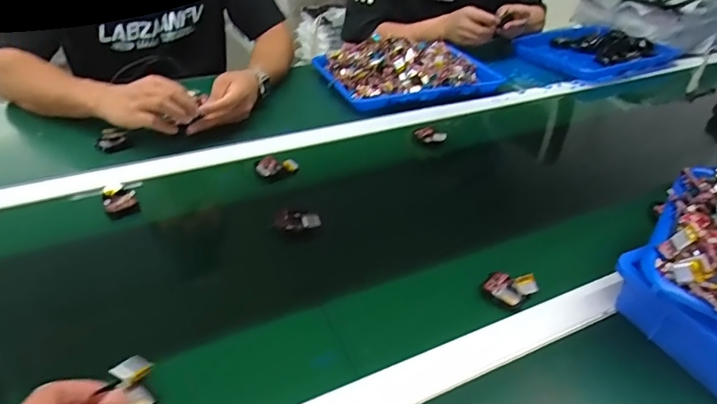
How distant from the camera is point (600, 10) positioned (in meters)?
1.274

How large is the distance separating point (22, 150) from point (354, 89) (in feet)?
1.998

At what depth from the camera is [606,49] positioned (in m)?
1.102

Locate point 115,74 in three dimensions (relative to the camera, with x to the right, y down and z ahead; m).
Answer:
(-0.482, -0.253, 0.966)

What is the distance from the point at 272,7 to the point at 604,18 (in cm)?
87.5

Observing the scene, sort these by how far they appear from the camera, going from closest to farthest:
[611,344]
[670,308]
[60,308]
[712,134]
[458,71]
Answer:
1. [670,308]
2. [611,344]
3. [60,308]
4. [458,71]
5. [712,134]

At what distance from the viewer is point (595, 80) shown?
103.2 centimetres

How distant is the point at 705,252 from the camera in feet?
1.368

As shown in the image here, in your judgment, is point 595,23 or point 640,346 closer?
point 640,346

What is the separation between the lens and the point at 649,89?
124.0 centimetres

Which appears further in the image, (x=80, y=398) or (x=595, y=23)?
(x=595, y=23)

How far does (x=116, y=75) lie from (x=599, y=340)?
95.1 cm

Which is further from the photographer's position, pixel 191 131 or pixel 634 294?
pixel 191 131

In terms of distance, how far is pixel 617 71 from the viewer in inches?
41.40

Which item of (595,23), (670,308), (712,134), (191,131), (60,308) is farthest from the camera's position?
(712,134)

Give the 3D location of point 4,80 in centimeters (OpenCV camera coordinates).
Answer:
(-56.7, -19.4, 78.0)

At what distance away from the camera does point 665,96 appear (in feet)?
4.105

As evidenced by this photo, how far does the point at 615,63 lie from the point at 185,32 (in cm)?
93.3

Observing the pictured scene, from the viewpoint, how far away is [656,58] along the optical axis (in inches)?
43.05

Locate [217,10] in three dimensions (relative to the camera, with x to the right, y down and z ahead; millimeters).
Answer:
(-290, -395, 1003)

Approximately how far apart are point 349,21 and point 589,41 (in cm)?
58.7

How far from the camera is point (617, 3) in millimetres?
1189

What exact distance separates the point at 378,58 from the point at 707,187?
0.587 m
